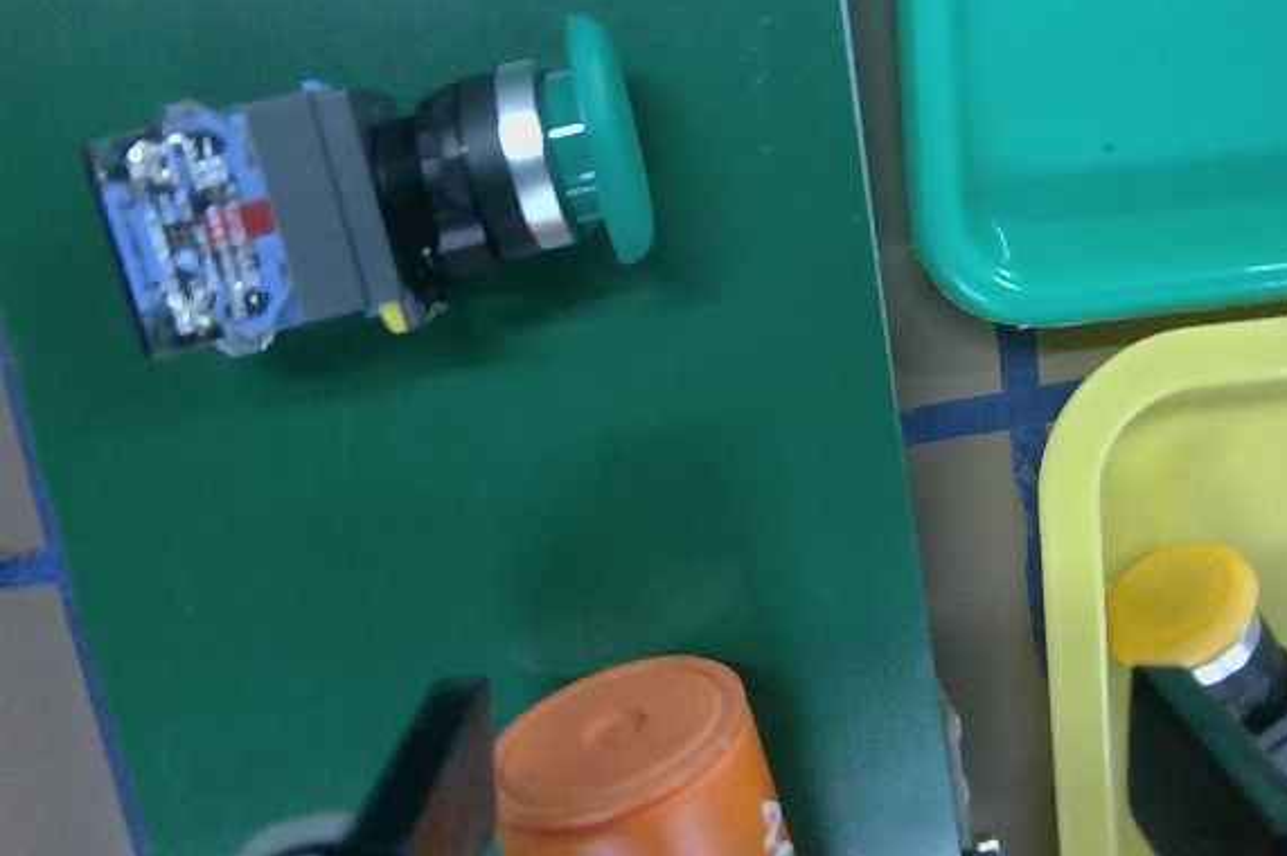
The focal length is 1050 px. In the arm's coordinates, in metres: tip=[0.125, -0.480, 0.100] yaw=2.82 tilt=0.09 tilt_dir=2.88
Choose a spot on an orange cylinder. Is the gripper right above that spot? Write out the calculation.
Orange cylinder: pixel (643, 769)
Going straight down, the gripper lands at: (774, 609)
Error right in the picture ≈ -0.025 m
Error up in the picture ≈ -0.010 m
Picture right, in the arm's axes = (cos(yaw), sin(yaw)) = (cos(2.82), sin(2.82)) = (-0.949, 0.316)
Picture up, in the arm's axes = (-sin(yaw), cos(yaw)) = (-0.316, -0.949)
Move = error right × picture right + error up × picture up = -0.025 × (-0.949, 0.316) + (-0.010) × (-0.316, -0.949) = (0.027, 0.002) m
New position = tip + move = (0.125, -0.480) + (0.027, 0.002) = (0.152, -0.478) m
Distance to move = √(0.027² + 0.002²) = 0.027 m
Lined up (within 0.02 m)? 0.027 ≥ 0.02, so no
